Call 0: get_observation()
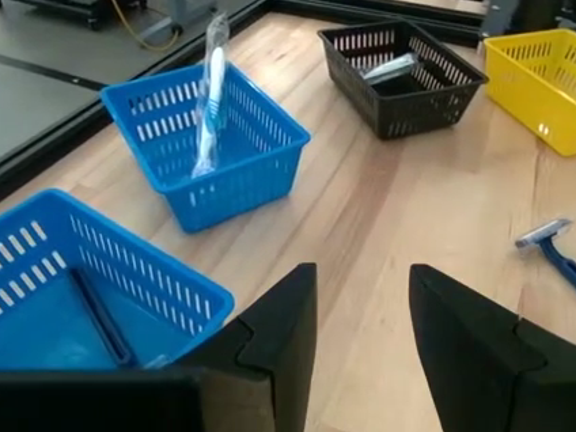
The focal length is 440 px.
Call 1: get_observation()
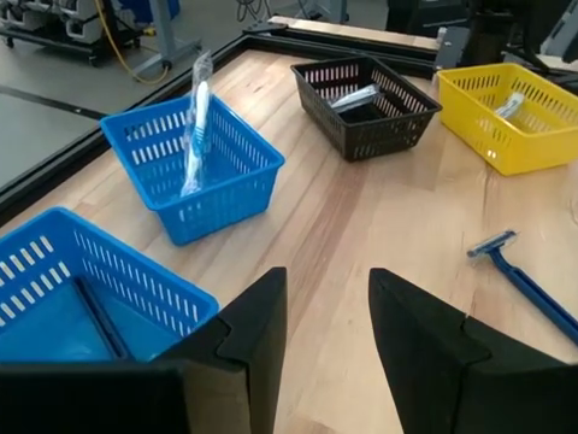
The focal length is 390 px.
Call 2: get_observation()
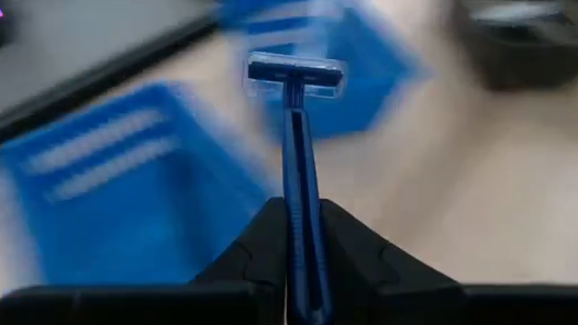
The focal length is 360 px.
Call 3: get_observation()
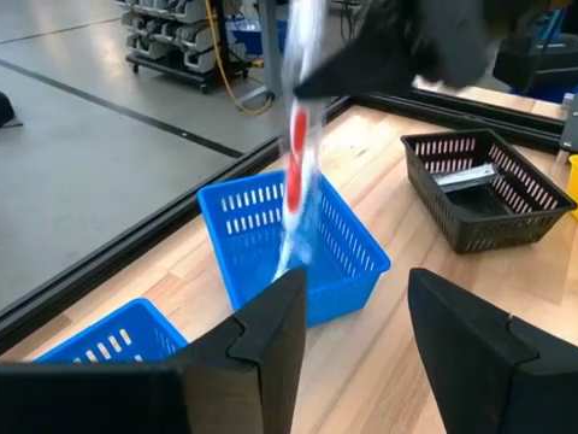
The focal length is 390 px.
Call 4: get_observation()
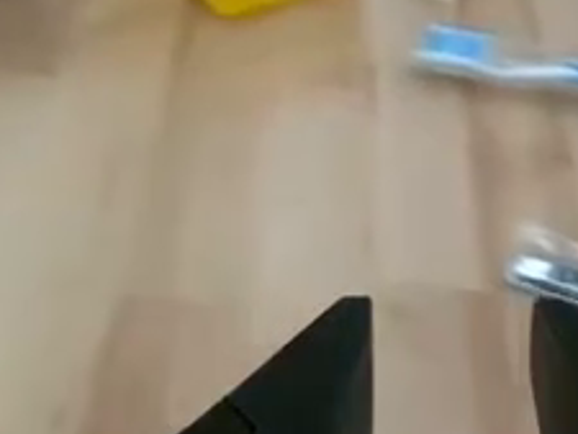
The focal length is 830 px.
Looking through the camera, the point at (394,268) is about 0.319 meters away.
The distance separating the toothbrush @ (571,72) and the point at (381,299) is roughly 0.172 meters.
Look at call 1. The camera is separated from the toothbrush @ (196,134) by 0.365 meters.
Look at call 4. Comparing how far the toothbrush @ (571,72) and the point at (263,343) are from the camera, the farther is the toothbrush @ (571,72).
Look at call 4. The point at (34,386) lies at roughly 0.271 meters from the camera.
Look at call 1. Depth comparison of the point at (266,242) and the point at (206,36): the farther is the point at (206,36).
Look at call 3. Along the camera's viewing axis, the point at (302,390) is 0.264 meters out.
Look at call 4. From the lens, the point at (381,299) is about 0.309 meters away.
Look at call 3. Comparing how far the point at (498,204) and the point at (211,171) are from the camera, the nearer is the point at (498,204).
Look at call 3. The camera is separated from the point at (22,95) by 3.131 meters.
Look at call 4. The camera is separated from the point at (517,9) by 0.446 meters.
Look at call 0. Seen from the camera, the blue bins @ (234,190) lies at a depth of 0.313 meters.
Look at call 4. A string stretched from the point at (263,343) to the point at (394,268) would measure 0.061 meters.
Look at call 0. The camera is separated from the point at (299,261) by 0.307 meters.
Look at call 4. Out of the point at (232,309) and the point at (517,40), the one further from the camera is the point at (517,40).
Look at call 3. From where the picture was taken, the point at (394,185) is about 0.447 meters away.
